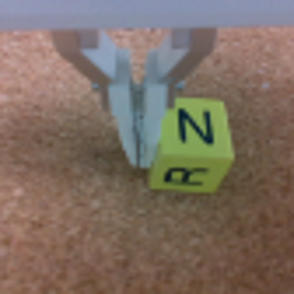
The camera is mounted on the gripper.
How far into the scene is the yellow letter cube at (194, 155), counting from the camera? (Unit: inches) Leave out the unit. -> 9.5
